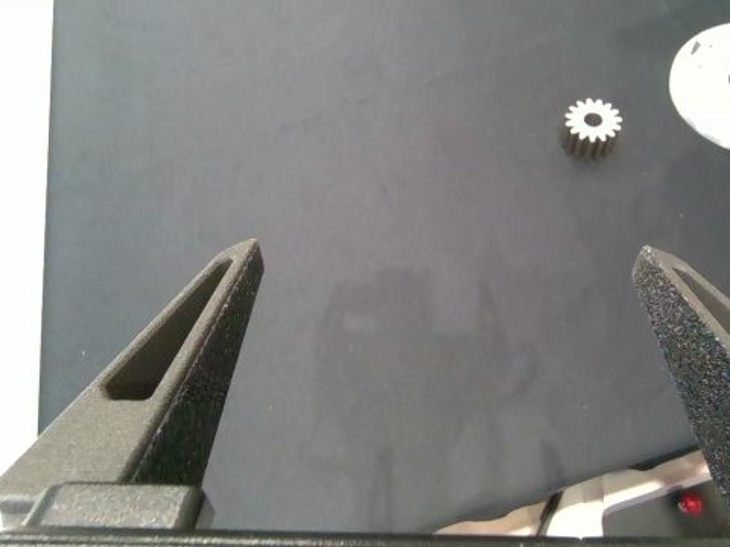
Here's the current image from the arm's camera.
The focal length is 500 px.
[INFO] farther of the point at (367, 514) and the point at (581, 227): The point at (581, 227)
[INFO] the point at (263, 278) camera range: 39.0 centimeters
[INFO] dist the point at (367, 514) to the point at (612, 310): 21.4 centimeters
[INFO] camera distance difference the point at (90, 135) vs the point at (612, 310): 15.3 centimeters
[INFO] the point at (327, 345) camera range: 35.9 centimeters
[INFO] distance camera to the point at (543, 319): 33.8 centimeters
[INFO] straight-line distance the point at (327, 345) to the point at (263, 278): 7.7 centimeters
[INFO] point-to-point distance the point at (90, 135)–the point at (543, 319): 44.1 centimeters
